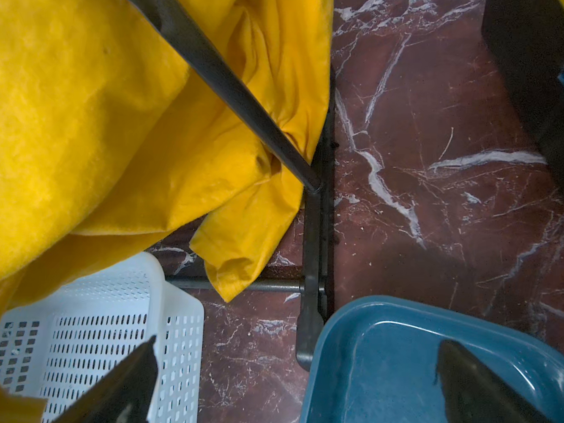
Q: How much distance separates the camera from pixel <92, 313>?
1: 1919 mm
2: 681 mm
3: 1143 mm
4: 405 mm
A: 4
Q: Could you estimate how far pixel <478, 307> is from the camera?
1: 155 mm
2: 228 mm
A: 2
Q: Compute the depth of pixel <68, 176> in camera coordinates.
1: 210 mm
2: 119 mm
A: 2
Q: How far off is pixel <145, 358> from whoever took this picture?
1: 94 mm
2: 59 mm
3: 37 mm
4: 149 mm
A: 1
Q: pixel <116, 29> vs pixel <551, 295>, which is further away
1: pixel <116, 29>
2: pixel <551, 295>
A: 2
